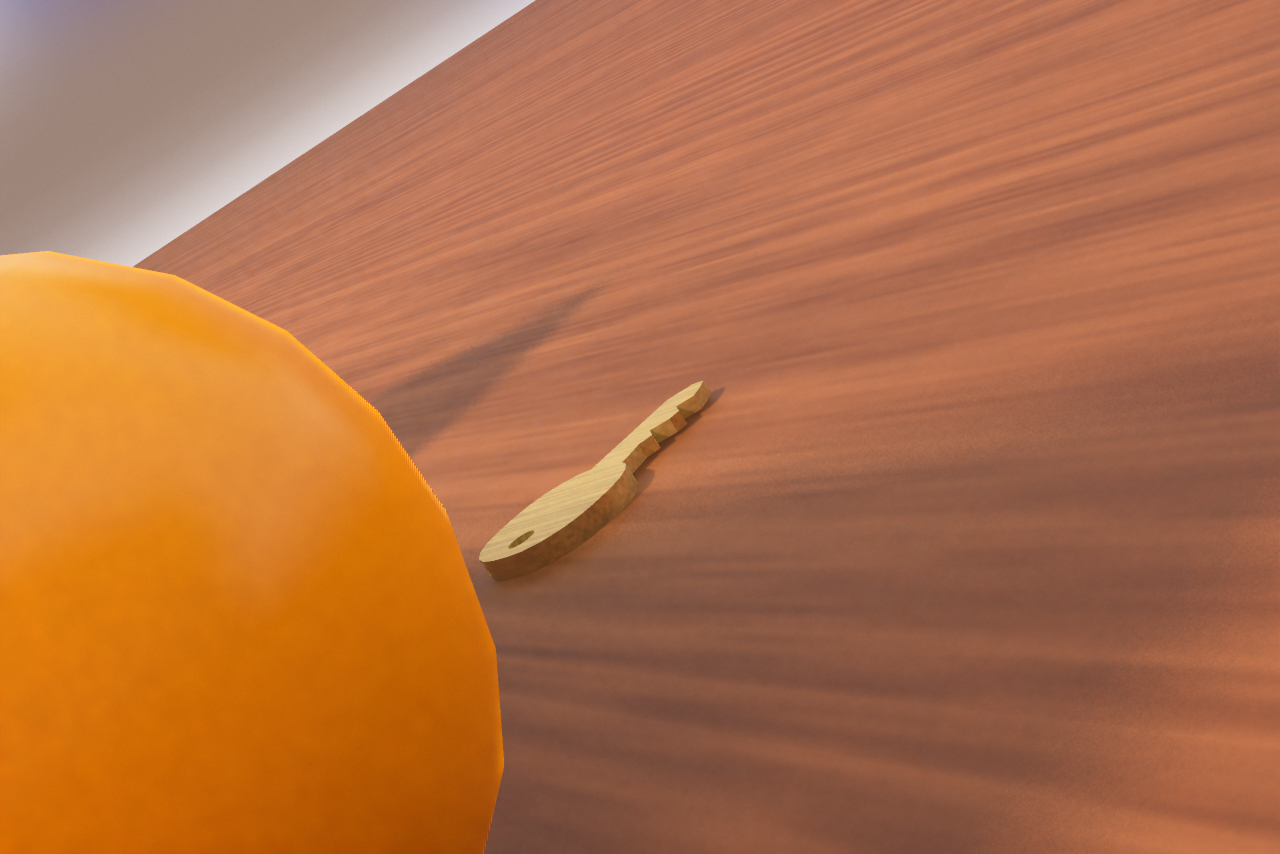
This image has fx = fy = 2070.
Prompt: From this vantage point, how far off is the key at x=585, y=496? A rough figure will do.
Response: About 27 cm.

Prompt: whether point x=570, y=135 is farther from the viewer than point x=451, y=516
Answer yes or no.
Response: Yes.

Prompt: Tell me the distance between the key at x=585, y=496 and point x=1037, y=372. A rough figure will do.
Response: About 7 cm.

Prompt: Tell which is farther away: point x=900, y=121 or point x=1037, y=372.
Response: Point x=900, y=121.

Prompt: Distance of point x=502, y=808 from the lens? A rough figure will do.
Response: About 19 cm.

